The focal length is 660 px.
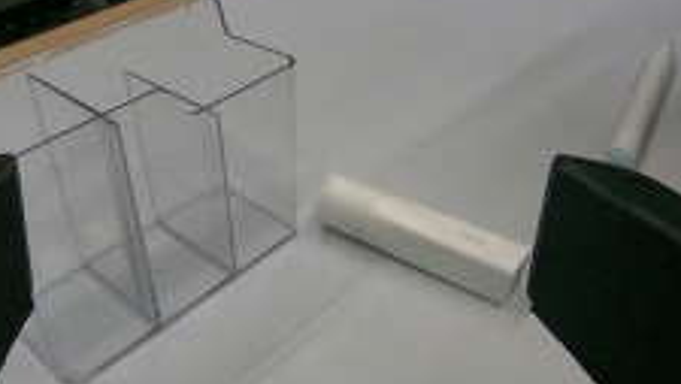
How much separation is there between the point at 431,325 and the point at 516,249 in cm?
4.5

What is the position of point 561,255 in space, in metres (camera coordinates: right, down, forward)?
(0.032, 0.009, 0.101)

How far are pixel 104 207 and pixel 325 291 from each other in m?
0.107

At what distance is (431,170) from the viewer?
354 millimetres

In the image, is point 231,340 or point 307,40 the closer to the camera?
point 231,340

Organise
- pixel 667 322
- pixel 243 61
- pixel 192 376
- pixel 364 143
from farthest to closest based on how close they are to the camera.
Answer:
pixel 364 143, pixel 243 61, pixel 192 376, pixel 667 322

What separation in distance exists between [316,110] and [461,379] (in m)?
0.206

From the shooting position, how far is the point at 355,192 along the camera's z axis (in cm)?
29.6

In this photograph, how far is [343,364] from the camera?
24.9 cm

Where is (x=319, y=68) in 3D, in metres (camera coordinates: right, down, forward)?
(-0.016, -0.083, 0.449)

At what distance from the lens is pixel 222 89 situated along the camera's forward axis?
29.2cm

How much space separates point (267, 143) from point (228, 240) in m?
0.044

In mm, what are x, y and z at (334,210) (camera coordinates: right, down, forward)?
(-4, 8, 297)

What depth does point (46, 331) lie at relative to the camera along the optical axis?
21.4cm

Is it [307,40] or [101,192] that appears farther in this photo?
[307,40]

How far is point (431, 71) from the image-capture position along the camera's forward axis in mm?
444

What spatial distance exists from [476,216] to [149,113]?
17.3cm

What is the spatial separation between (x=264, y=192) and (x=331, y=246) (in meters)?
0.046

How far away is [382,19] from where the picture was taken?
1.677 feet

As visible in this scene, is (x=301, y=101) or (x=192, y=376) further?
(x=301, y=101)

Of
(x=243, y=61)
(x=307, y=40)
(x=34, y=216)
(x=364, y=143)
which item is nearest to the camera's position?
(x=34, y=216)

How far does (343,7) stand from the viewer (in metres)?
0.535

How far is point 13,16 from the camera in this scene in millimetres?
2043
